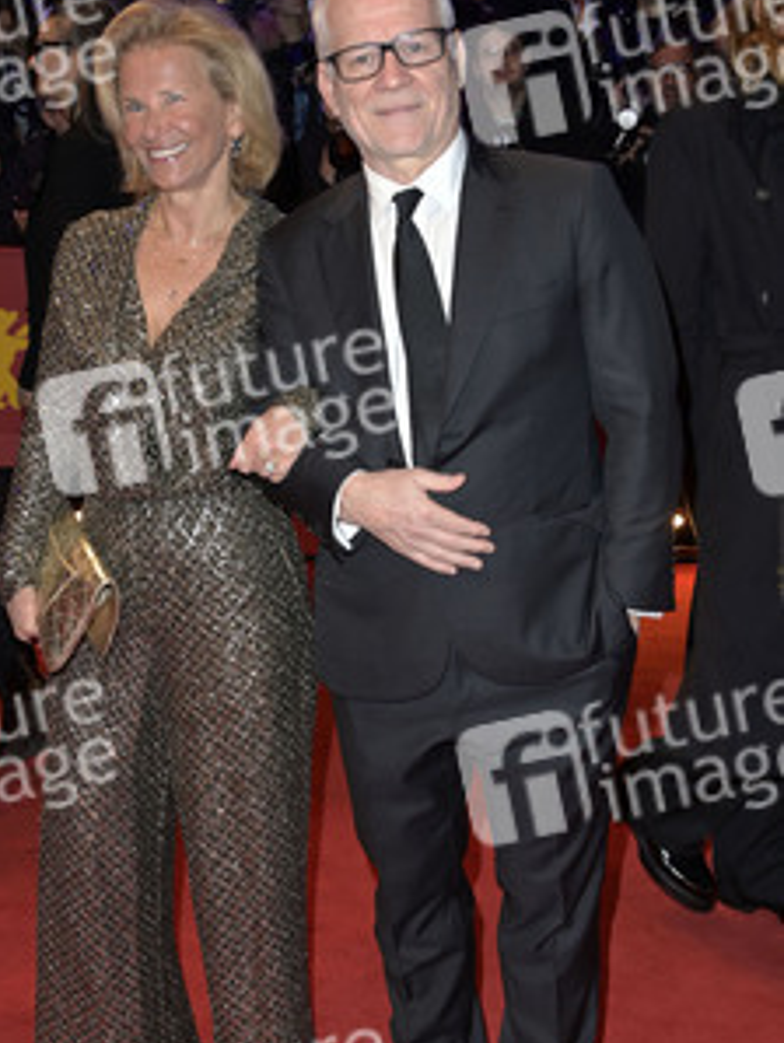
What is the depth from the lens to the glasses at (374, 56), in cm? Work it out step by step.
Edge pixels: (324, 63), (452, 32)
Physical size across the line of sight ≈ 15.7 cm
Size in pixels = √((452 − 324)² + (63 − 32)²) = 132 px
Focal length ≈ 1630 px
Depth = focal length × physical size / size in pixels = 1630 × 15.7 / 132 = 193.9 cm
